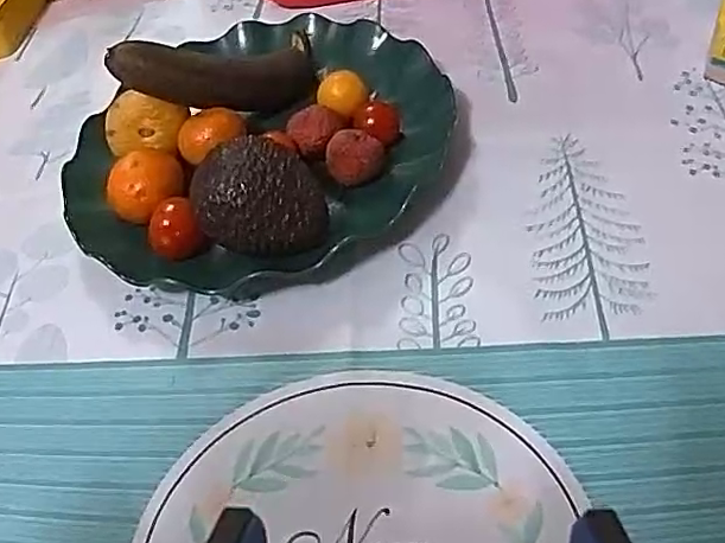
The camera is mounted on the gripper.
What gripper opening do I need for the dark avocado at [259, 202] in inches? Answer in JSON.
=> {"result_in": 2.4}
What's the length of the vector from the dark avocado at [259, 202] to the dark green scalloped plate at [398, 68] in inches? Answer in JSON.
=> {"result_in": 6.3}
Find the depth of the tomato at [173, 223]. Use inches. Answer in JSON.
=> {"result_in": 14.0}
